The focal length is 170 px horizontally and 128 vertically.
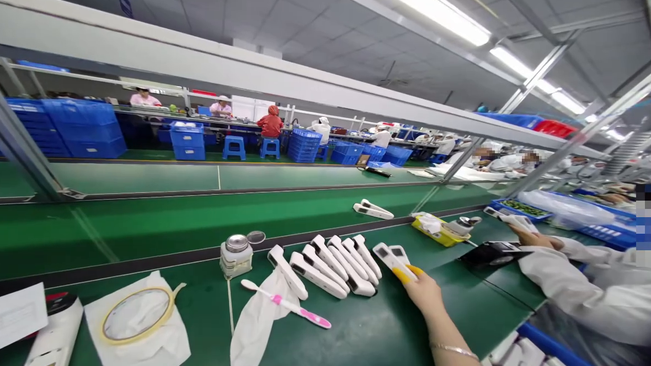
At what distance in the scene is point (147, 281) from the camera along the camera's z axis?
27.4cm

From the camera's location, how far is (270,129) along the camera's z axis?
123.45 inches

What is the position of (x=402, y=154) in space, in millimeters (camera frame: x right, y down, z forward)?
(2066, -1056, 5209)

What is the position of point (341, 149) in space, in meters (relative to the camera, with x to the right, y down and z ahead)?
(0.325, -0.993, 3.949)

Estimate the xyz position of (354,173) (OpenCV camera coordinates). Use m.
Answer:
(0.222, -0.105, 1.480)

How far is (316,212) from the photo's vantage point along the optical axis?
2.182 feet

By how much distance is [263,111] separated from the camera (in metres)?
4.423

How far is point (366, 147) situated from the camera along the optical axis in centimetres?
446.5

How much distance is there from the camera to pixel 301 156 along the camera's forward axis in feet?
11.848

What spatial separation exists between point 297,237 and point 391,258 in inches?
9.84

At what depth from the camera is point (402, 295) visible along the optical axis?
0.426m

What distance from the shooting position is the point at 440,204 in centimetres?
171.2

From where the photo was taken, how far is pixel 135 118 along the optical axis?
9.618 ft
